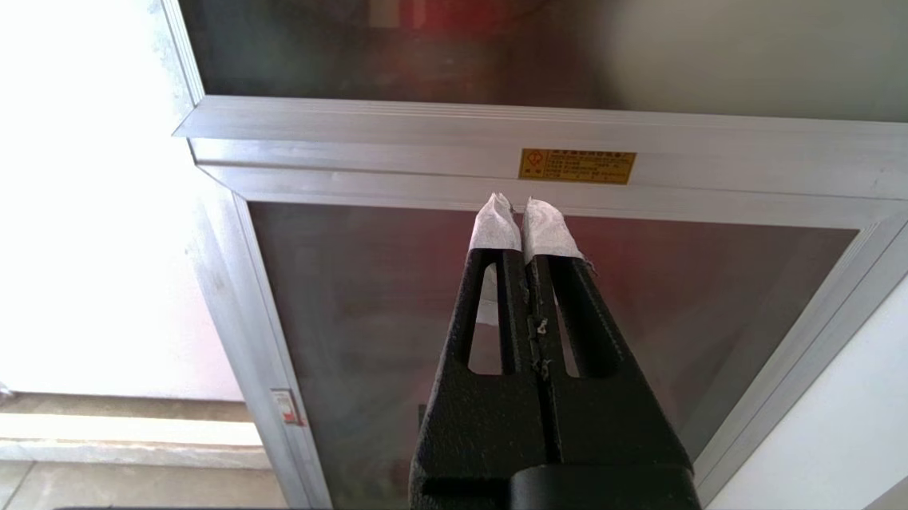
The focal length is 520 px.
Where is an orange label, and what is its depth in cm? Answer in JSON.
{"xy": [576, 167], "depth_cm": 39.3}
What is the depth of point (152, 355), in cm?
89.4
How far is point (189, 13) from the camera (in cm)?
32.9
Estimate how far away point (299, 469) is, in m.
0.74
